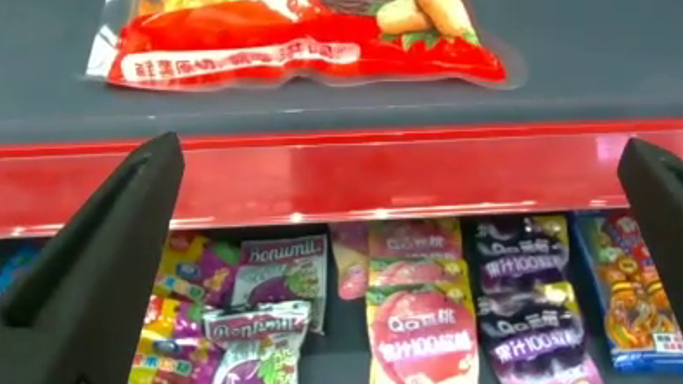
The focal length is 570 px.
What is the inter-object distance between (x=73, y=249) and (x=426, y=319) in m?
0.53

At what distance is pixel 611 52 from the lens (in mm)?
268

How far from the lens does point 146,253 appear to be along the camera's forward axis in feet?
0.35

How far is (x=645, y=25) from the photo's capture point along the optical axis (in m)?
0.28

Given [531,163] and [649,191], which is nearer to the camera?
[649,191]

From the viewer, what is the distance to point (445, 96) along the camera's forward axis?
242 mm

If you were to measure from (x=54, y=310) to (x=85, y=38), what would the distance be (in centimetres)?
23.8

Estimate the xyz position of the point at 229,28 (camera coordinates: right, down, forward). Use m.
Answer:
(-0.048, -0.070, 0.244)

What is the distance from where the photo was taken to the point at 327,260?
27.01 inches

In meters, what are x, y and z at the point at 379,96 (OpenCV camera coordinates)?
(0.017, -0.041, 0.242)

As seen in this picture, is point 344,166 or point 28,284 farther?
point 344,166

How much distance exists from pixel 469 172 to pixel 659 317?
1.531 feet

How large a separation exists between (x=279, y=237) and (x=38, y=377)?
640 mm

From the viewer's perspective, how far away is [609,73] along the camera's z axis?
10.07 inches

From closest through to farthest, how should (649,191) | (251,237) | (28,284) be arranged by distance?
1. (28,284)
2. (649,191)
3. (251,237)

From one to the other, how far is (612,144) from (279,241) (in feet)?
1.66

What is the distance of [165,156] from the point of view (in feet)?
0.39

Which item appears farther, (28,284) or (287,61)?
(287,61)

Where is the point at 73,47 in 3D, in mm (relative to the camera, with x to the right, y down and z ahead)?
(-130, -70, 280)

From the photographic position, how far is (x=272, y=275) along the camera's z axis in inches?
26.12

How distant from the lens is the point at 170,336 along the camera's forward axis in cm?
61.7

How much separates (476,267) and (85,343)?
2.012 ft

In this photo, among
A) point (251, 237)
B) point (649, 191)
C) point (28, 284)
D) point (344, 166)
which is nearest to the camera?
point (28, 284)
